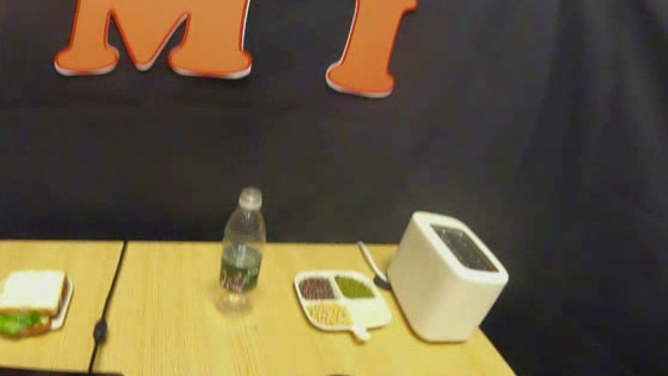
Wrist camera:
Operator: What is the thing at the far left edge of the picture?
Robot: It looks like a sandwich with some green leaf sticking out.
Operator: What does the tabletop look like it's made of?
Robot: It looks like light-coloured wood or a wood-effect board.
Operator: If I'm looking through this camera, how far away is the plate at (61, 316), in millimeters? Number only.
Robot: 373
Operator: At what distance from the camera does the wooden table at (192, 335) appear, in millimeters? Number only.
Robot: 433
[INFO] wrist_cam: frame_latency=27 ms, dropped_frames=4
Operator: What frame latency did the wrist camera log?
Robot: 27 ms
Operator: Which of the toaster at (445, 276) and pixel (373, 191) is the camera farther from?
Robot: pixel (373, 191)
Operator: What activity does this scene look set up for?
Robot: It looks like a tabletop setup for handling food items, though no action is clearly under way.
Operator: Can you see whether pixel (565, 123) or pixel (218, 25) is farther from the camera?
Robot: pixel (565, 123)
